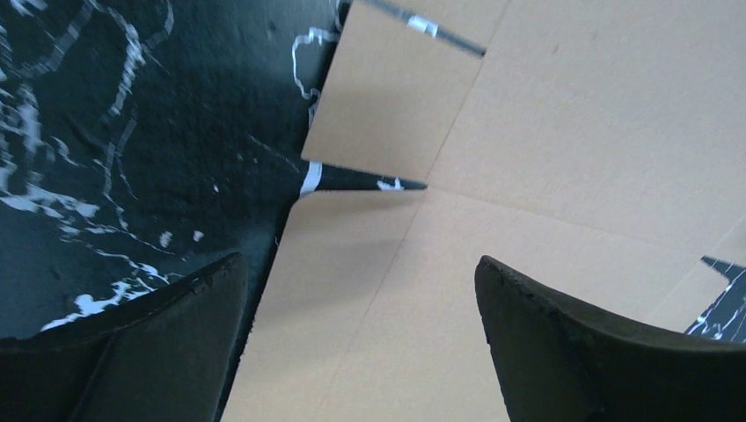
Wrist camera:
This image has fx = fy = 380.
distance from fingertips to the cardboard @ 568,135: 12cm
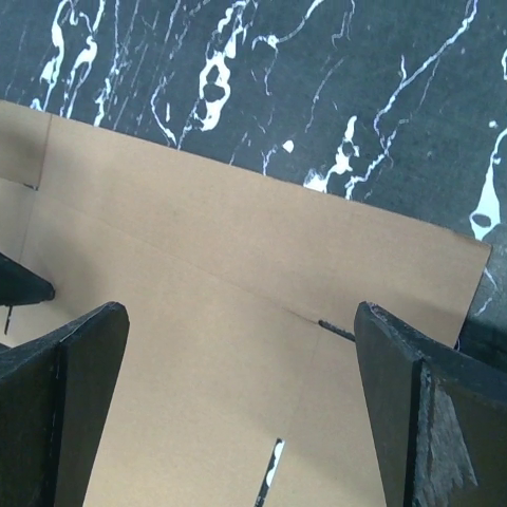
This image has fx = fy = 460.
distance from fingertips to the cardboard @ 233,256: 9cm
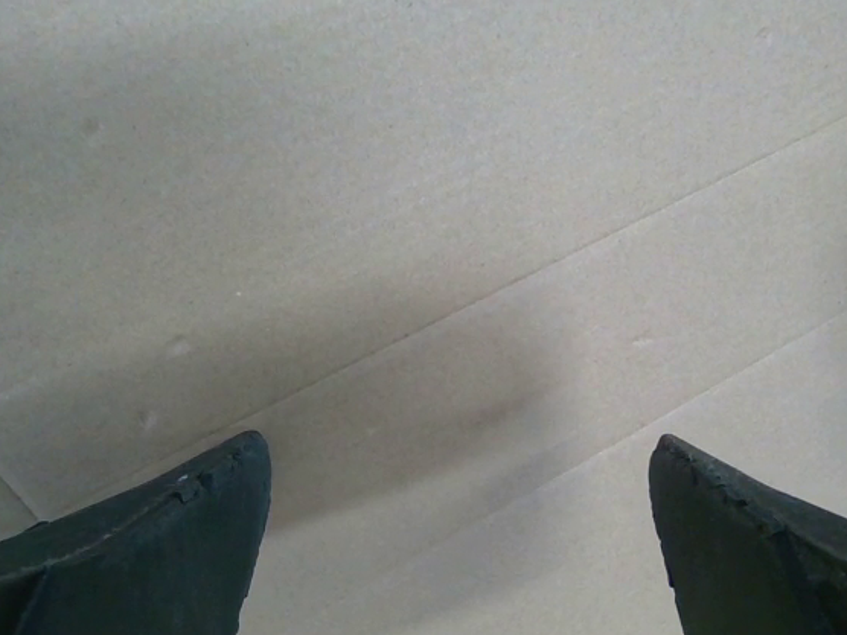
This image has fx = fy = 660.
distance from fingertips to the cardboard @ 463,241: 5cm
